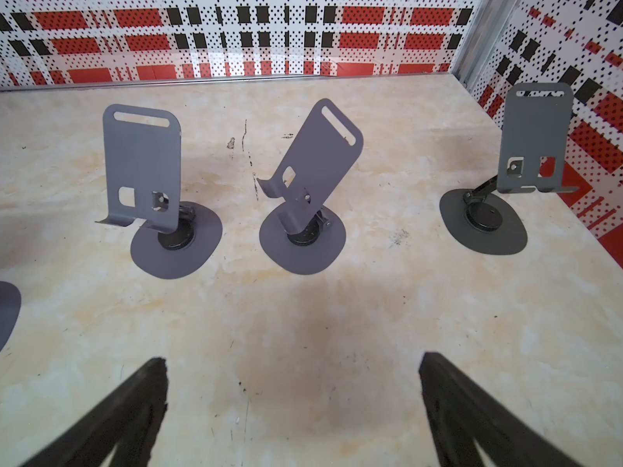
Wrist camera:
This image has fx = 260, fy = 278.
Question: Based on this photo, what's the distance between pixel [362, 64] and pixel [33, 432] in metres? Roughly is fine. Reply in plain English.
Answer: About 0.59 m apart.

Question: Based on this photo, what's the distance between pixel [296, 340] and pixel [251, 204] in metres? Roughly is fine. Reply in plain English.
Answer: About 0.14 m apart.

Question: Based on this photo, what's the distance between pixel [543, 259] and pixel [365, 285] in metres? Roughly is fine. Reply in plain English.
Answer: About 0.18 m apart.

Question: Pick the nearer of pixel [251, 204] and pixel [33, 432]. Reply in plain English.
Answer: Closer: pixel [33, 432]

Question: In this image, is pixel [296, 340] over 0.3 m away from the camera? (yes/no)
Answer: no

Question: 0.5 m — is pixel [543, 259] closer than that to the camera? (yes/no)
Answer: yes

